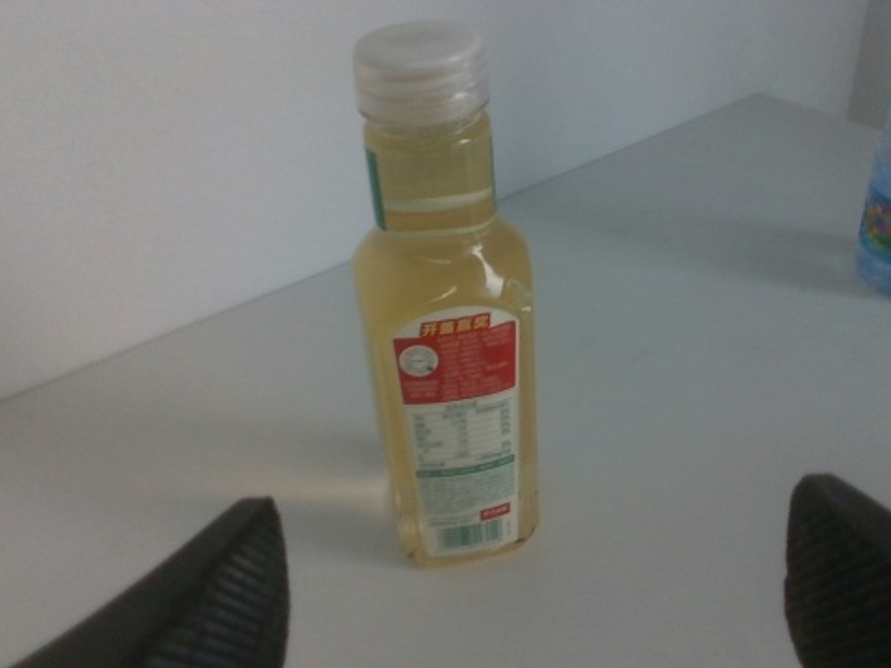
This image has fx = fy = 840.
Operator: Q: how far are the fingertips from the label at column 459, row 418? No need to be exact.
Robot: 19 centimetres in a straight line.
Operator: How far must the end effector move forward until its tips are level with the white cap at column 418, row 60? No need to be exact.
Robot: Looks like 15 centimetres.
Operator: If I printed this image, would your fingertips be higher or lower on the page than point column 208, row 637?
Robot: In the image, the fingertips appear higher than point column 208, row 637.
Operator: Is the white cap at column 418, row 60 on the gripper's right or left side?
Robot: Left!
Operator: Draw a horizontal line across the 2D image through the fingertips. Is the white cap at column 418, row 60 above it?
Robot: Yes.
